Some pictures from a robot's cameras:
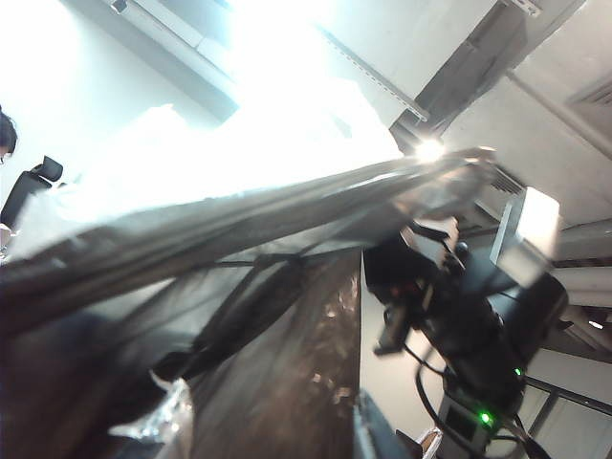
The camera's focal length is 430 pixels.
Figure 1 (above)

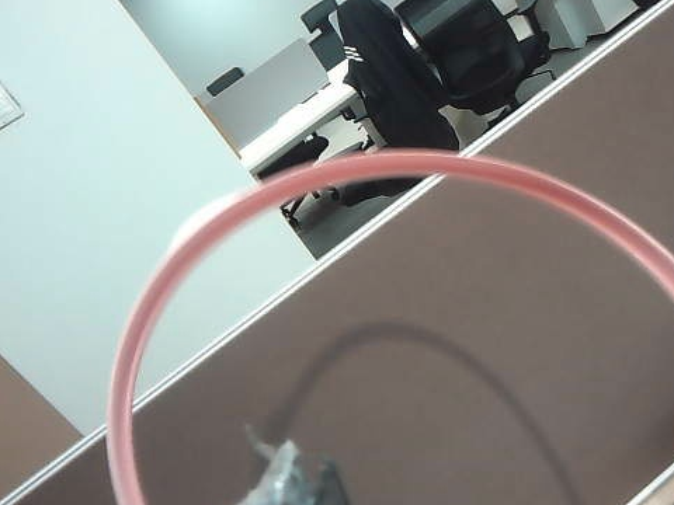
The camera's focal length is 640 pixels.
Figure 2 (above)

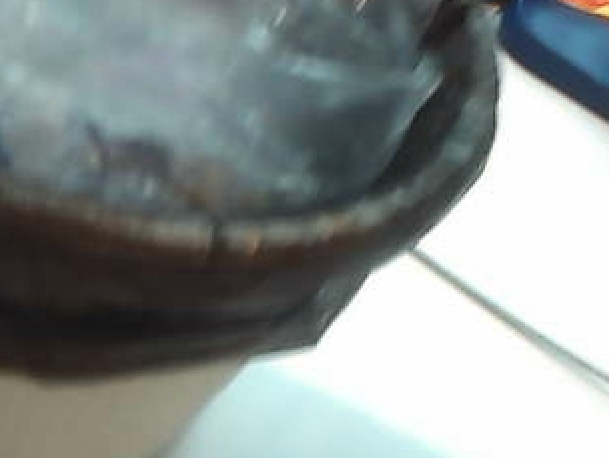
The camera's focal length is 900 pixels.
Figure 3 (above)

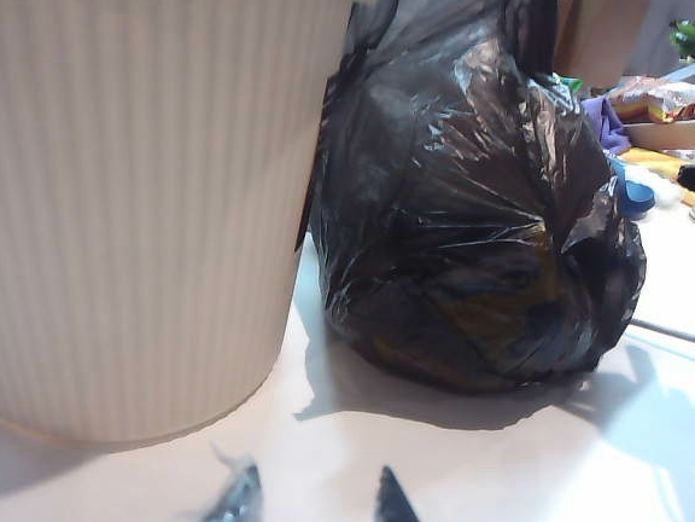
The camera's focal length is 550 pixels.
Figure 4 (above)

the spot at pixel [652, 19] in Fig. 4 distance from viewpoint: 1.56 m.
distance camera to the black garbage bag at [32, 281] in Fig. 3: 0.22 m.
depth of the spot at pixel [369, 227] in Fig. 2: 0.41 m.
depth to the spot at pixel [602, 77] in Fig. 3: 0.78 m.
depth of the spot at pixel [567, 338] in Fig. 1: 4.16 m.
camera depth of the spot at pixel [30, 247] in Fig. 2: 1.58 m.
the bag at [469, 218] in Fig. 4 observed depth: 0.32 m.
